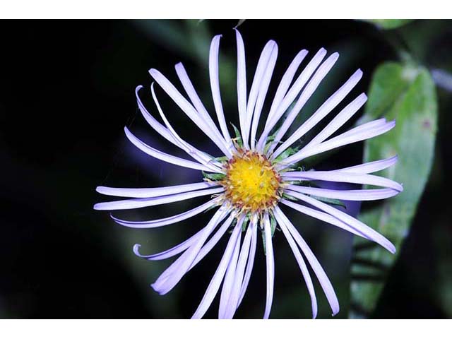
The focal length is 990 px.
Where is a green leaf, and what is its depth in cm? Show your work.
Location: (410, 170)
Edges: (366, 316), (414, 66)
Span in the image = √((414 - 366)² + (316 - 66)²) = 255 px
Real span ≈ 3.8 cm
Distance = focal length · real span / span in the image = 990 · 3.8 / 255 = 14.8 cm
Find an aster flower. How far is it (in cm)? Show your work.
Location: (257, 174)
Edges: (155, 290), (359, 70)
Span in the image = √((359 - 155)² + (290 - 70)²) = 300 px
Real span ≈ 4.0 cm
Distance = focal length · real span / span in the image = 990 · 4.0 / 300 = 13.2 cm
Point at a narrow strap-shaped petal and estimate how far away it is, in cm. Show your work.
Location: (153, 200)
Edges: (94, 208), (222, 190)
Span in the image = √((222 - 94)² + (208 - 190)²) = 129 px
Real span ≈ 1.7 cm
Distance = focal length · real span / span in the image = 990 · 1.7 / 129 = 13.0 cm
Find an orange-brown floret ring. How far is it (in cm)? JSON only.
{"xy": [251, 182], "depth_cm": 13.6}
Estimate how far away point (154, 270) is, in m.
0.17
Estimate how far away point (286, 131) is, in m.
0.13
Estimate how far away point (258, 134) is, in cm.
13.6
